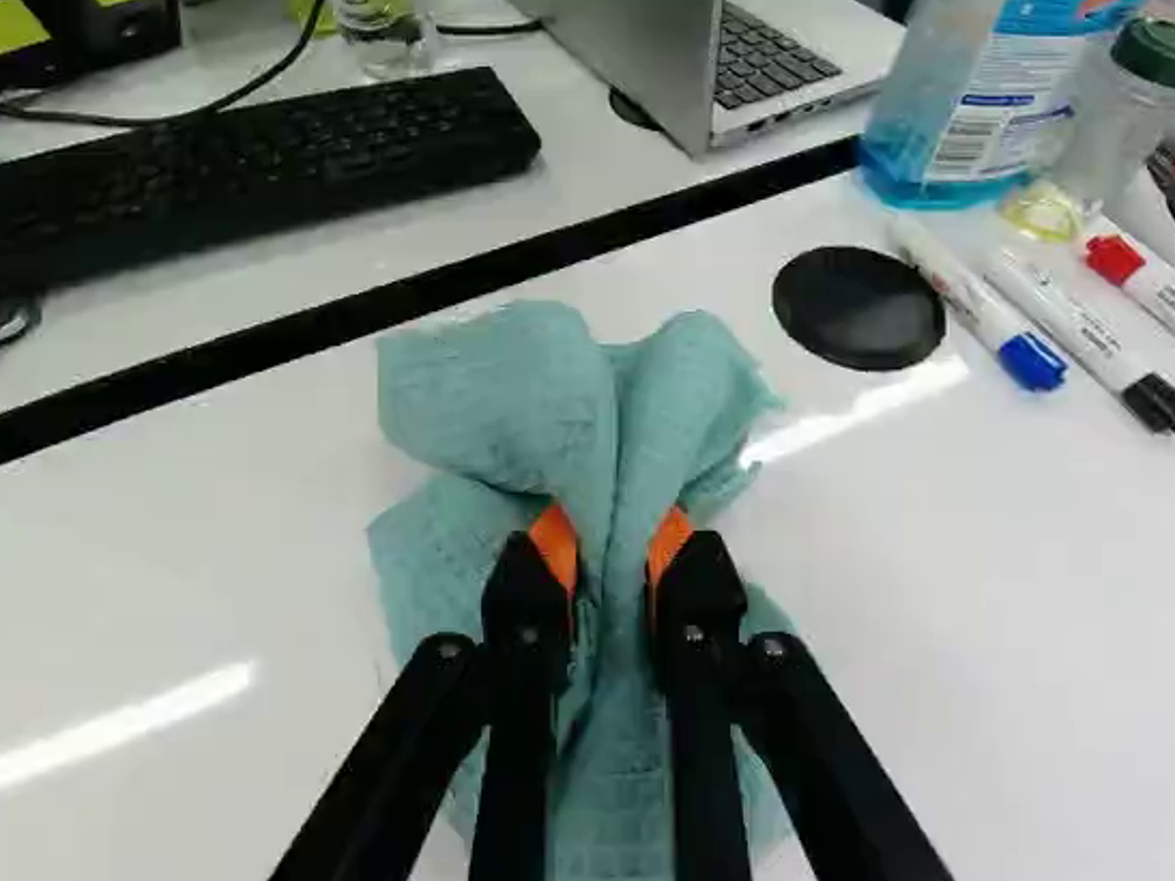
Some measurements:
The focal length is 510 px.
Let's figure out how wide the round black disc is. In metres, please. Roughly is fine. 0.09
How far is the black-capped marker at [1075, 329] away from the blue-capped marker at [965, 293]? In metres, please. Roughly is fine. 0.05
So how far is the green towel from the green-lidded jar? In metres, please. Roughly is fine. 0.34
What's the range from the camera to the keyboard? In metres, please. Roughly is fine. 0.29
